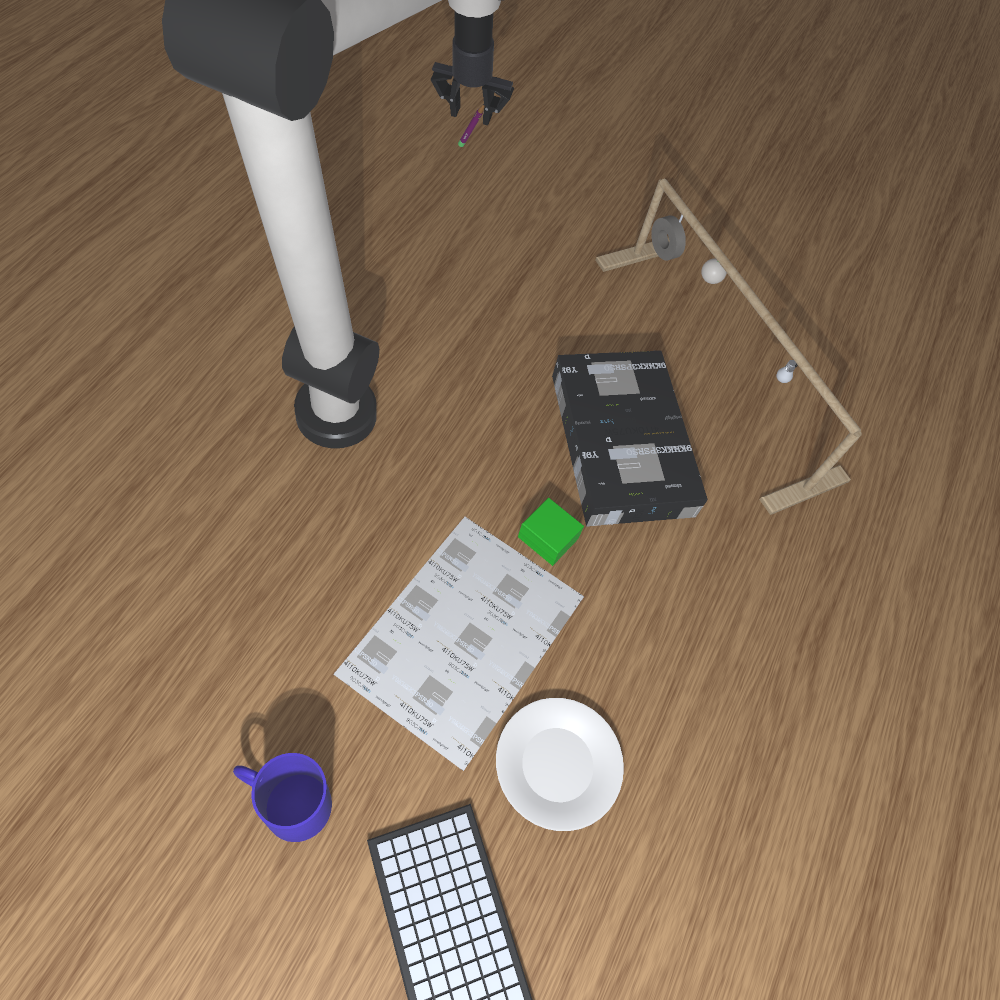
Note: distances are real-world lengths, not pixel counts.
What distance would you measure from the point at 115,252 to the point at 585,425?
84.0cm

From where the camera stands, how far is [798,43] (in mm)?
1935

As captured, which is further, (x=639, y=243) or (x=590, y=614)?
(x=639, y=243)

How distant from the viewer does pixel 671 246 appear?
4.533ft

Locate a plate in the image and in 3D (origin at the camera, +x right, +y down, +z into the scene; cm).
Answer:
(559,764), at (7.6, 33.8, 105.1)

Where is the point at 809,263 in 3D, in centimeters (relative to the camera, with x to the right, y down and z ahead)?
(59.2, -45.2, 157.1)

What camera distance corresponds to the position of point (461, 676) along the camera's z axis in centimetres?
109.5

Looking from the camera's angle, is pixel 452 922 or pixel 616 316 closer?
pixel 452 922

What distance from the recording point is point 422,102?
5.453ft

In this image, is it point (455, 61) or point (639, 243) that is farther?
point (639, 243)

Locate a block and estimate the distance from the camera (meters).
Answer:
[550,531], 1.167 meters

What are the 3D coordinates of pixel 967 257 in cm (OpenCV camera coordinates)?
(93.1, -48.3, 163.6)

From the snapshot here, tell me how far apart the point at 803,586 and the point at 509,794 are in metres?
0.54

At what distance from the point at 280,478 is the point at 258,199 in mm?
478

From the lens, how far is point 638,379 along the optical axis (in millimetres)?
1307

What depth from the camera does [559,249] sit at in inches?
59.32

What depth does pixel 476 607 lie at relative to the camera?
45.09 inches

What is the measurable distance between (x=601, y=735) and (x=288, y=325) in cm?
81.0

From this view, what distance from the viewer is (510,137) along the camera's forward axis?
1.64 m
